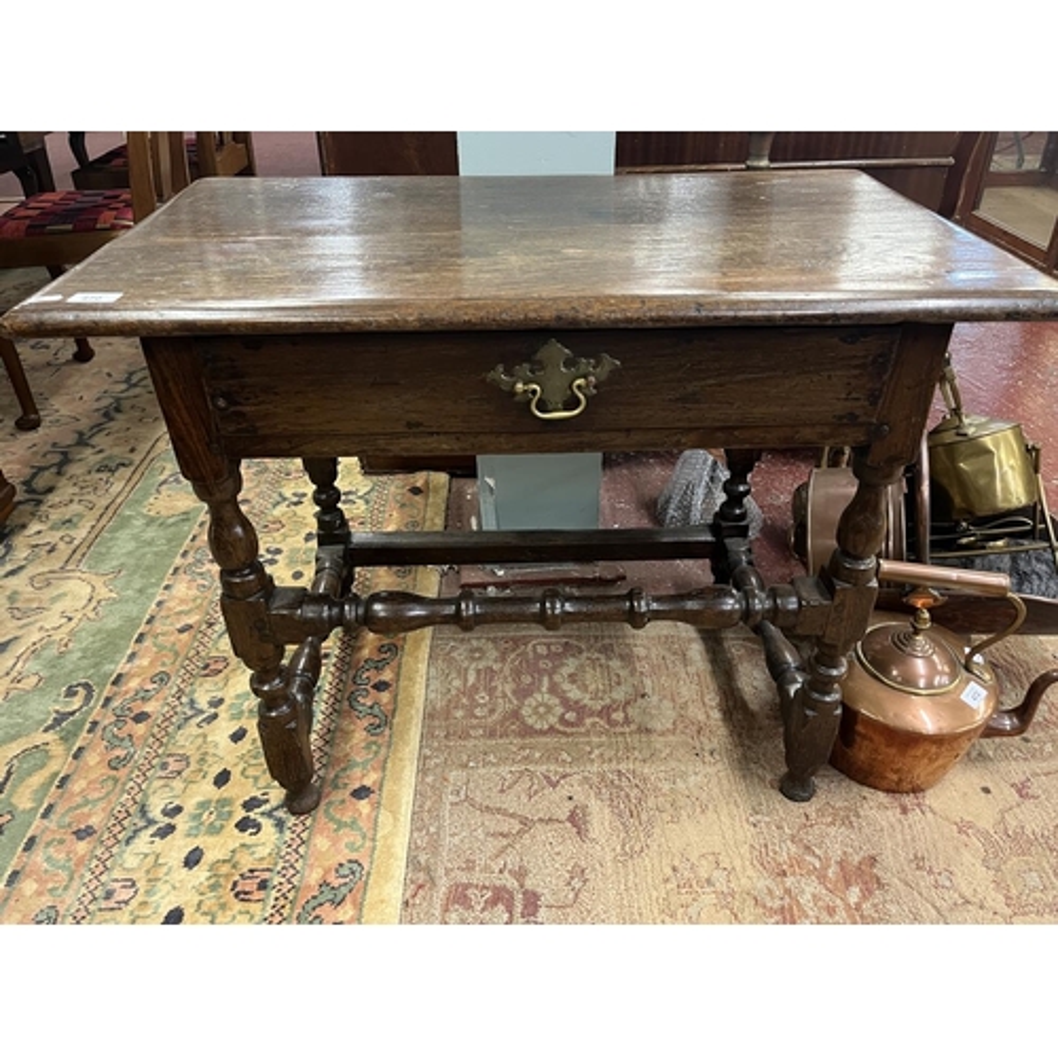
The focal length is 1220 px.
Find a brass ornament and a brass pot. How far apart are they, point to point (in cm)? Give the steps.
Brass ornament: at (555, 381), depth ≈ 114.7 cm
Brass pot: at (976, 462), depth ≈ 163.6 cm
Offset in the image plane ≈ 57.8 cm
Depth offset = 163.6 - 114.7 = 48.9 cm
Total distance = √(offset in the image plane² + depth offset²) = √(57.8² + 48.9²) = 75.7 cm
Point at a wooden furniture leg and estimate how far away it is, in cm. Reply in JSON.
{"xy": [858, 561], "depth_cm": 129.5}
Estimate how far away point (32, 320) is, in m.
1.07
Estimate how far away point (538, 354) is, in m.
1.14
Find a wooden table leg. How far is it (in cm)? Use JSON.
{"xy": [240, 572], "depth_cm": 127.2}
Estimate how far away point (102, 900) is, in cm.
134.2
